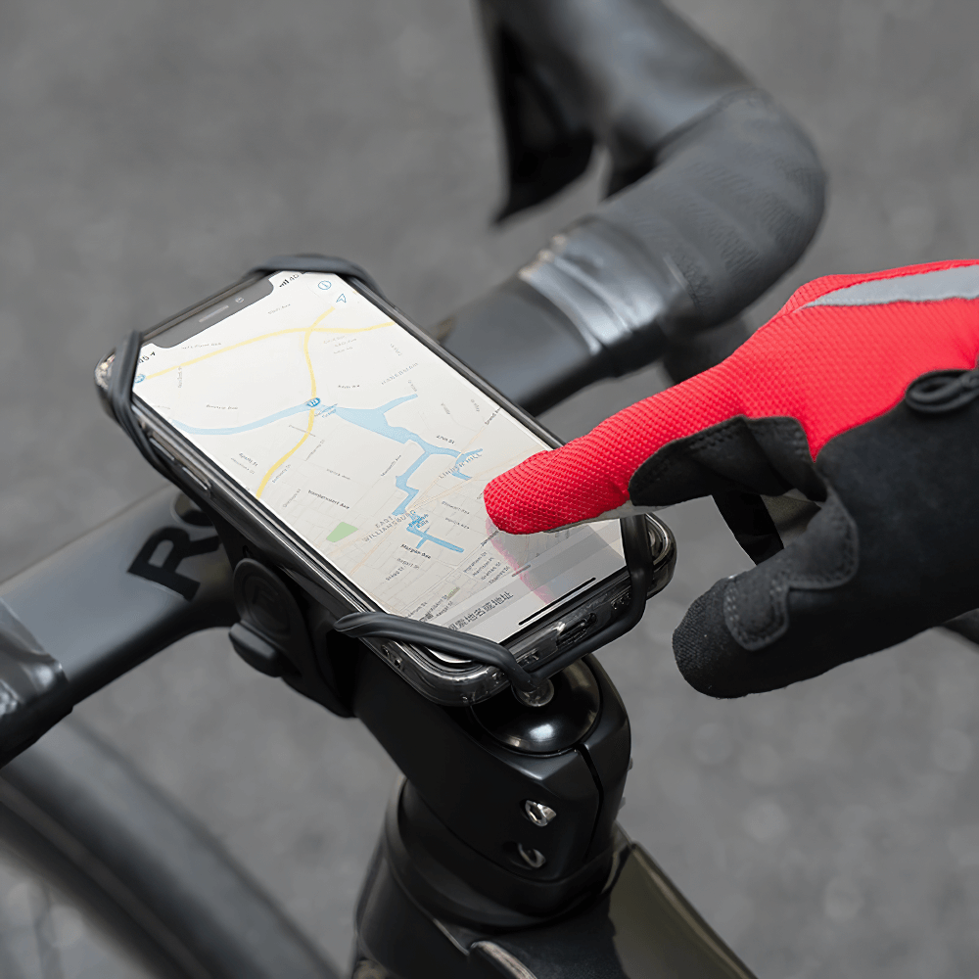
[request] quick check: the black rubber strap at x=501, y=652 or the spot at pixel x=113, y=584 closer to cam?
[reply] The closer one is the black rubber strap at x=501, y=652.
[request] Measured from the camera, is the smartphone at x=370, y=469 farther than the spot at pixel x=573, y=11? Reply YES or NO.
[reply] NO.
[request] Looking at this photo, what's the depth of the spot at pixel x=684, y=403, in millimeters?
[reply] About 394 millimeters.
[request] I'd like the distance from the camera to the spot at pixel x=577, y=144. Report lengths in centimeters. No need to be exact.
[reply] 66 centimeters or so.
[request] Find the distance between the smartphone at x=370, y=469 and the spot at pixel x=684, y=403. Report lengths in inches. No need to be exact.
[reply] approx 4 inches
